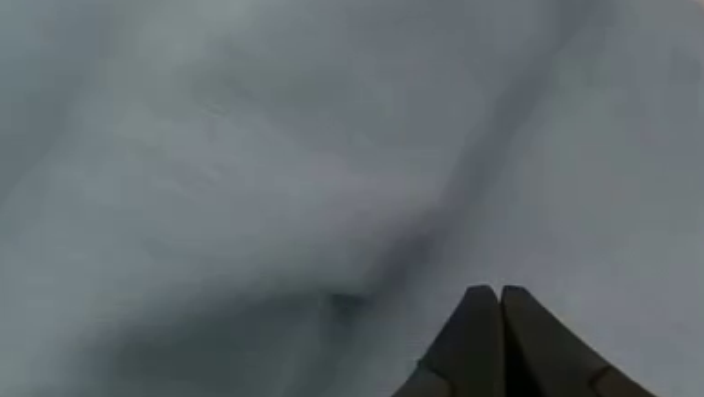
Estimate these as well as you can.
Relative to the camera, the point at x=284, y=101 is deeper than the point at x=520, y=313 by 0.093 m.
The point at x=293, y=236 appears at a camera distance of 0.170 m.
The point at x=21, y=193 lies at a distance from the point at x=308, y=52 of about 0.093 m.
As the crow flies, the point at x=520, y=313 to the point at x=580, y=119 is 0.102 m.
